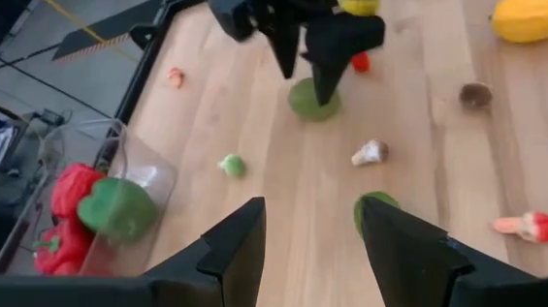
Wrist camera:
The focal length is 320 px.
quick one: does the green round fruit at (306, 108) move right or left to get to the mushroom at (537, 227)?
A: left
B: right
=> B: right
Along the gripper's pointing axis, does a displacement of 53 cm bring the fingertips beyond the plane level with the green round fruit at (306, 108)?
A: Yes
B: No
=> A: Yes
